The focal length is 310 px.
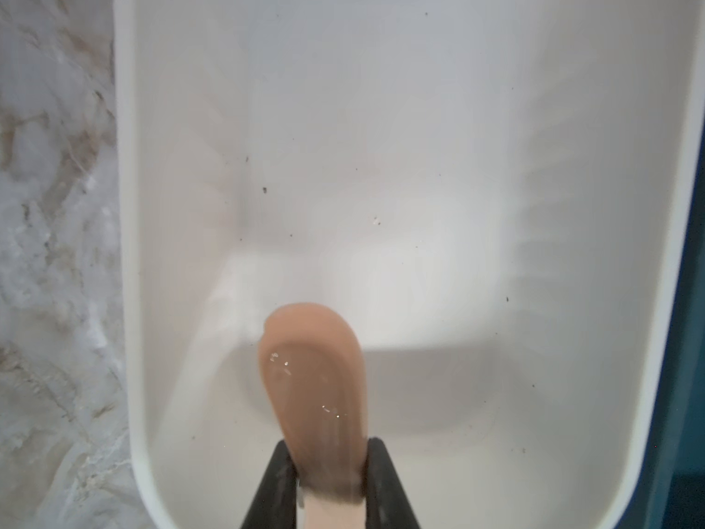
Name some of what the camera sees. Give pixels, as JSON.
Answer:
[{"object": "peach-pink fruit knife", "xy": [315, 375]}, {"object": "white storage box", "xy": [127, 231]}]

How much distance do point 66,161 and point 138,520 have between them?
0.584 ft

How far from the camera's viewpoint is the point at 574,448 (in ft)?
0.38

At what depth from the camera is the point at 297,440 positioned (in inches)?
3.23

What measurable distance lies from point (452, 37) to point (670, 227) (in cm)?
10.7

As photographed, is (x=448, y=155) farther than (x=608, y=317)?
Yes

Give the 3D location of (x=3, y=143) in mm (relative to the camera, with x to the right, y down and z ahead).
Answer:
(-164, -54, 138)

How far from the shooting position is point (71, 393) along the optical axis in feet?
0.49

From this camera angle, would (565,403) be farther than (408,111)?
No

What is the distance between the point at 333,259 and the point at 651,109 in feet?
0.37

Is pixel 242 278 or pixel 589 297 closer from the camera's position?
pixel 589 297

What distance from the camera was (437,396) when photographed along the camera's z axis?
15.8 cm

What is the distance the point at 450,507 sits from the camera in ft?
0.47

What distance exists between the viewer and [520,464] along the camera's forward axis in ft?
0.46

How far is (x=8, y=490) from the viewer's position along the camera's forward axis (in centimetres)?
14.9

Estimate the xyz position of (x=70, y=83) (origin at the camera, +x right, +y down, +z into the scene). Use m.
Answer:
(-0.131, -0.078, 0.139)

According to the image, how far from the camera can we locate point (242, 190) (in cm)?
14.2

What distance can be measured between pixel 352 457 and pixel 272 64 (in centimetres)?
14.7
